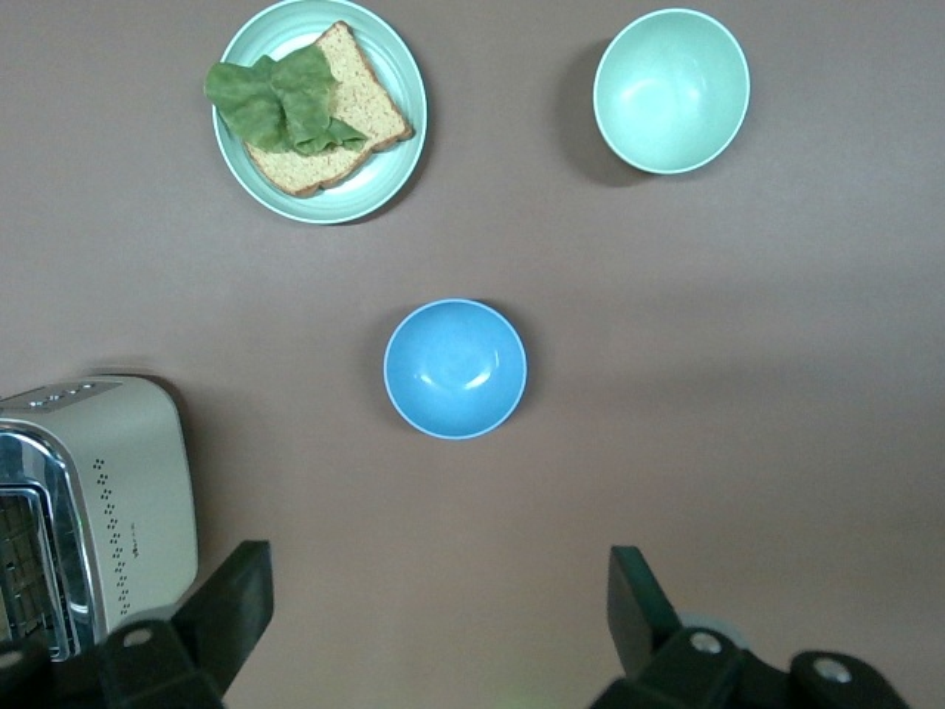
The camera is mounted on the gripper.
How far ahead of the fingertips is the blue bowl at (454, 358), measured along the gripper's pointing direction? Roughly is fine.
roughly 0.42 metres
